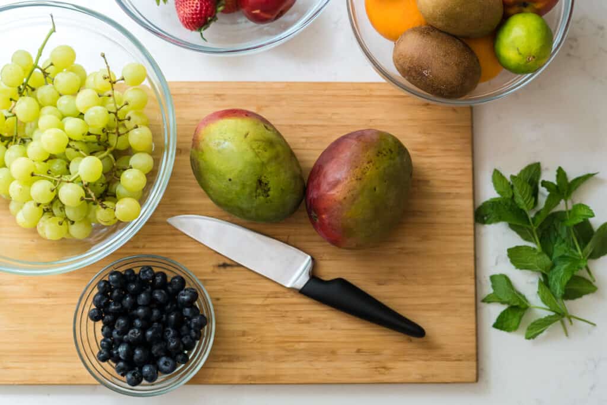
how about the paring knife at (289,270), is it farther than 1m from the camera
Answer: No.
